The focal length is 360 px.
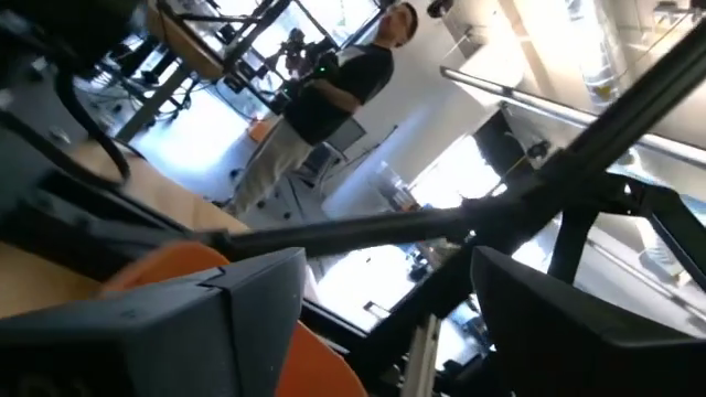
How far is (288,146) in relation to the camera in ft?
6.324

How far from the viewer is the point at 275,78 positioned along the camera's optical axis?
6.719 feet

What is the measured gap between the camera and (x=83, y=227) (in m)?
0.204

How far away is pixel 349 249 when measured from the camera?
0.272 metres

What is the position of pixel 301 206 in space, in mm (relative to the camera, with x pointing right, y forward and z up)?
(-601, 3912, -50)

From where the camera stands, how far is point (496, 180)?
14.374 feet

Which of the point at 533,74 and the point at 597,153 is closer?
the point at 597,153

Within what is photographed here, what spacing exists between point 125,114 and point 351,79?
137.6 centimetres

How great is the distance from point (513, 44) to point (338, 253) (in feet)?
14.543

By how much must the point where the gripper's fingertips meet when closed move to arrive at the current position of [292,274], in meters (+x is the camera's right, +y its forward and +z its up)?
(-0.026, -0.019, 0.001)

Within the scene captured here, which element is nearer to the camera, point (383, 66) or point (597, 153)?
point (597, 153)

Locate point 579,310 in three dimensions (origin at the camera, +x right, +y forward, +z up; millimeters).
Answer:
(41, 66, -20)

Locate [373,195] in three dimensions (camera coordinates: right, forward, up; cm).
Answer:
(19.6, 422.3, 7.6)

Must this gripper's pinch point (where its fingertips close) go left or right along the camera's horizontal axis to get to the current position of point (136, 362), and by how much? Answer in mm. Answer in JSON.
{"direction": "left", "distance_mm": 33}

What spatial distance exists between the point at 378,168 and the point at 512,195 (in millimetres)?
4008

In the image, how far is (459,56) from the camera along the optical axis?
172.58 inches

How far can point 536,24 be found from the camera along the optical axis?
11.567ft

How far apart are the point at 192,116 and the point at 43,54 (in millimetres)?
3374

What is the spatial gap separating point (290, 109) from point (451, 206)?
1.653 metres

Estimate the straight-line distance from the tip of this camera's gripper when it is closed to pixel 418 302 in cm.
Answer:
23.8

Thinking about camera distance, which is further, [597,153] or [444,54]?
[444,54]

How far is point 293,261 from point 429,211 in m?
0.212

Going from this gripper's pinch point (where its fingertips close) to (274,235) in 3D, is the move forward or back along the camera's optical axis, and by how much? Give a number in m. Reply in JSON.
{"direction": "forward", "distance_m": 0.141}

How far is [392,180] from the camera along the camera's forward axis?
417.0cm

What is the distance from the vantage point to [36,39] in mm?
180

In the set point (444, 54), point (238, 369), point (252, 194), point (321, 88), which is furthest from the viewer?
point (444, 54)

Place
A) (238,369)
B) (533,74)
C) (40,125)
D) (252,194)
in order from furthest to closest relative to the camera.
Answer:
1. (533,74)
2. (252,194)
3. (40,125)
4. (238,369)
